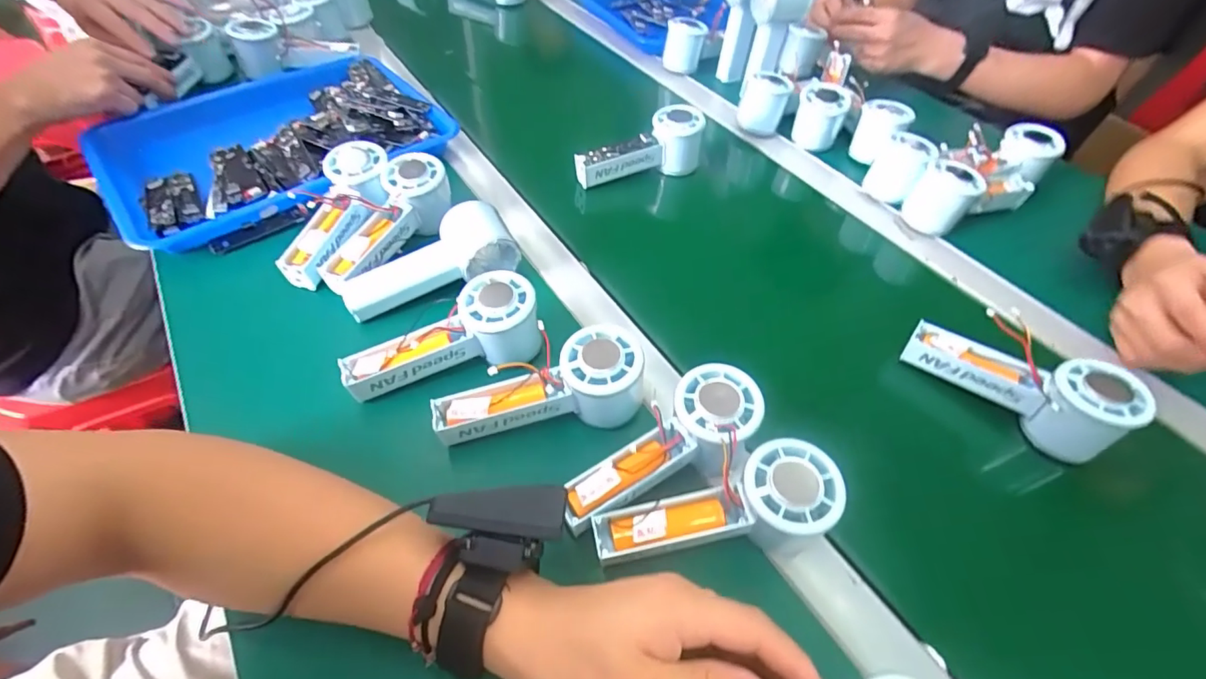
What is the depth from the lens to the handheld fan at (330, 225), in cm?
47.9
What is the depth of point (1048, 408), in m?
0.38
